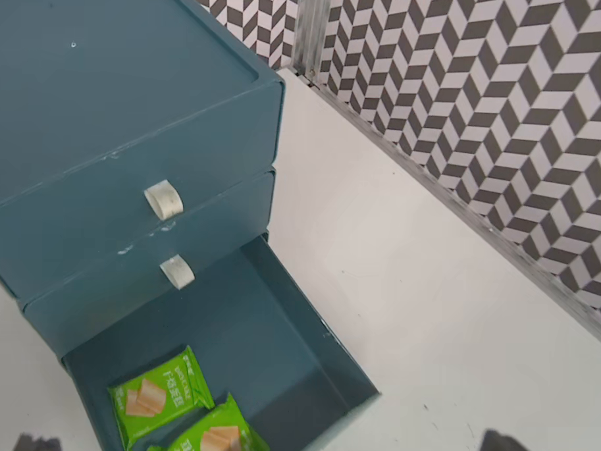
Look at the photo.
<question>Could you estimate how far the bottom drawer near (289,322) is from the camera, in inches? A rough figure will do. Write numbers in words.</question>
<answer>seventeen inches</answer>
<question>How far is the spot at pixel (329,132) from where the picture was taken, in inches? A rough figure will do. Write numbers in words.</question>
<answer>twenty-four inches</answer>
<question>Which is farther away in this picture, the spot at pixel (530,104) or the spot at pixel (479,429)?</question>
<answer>the spot at pixel (530,104)</answer>
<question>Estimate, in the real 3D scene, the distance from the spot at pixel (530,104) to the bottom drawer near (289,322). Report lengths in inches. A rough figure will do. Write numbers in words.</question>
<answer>thirteen inches</answer>
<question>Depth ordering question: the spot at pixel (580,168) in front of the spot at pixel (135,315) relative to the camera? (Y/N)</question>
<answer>N</answer>
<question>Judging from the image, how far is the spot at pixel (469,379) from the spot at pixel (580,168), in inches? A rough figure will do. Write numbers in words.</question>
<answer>nine inches</answer>
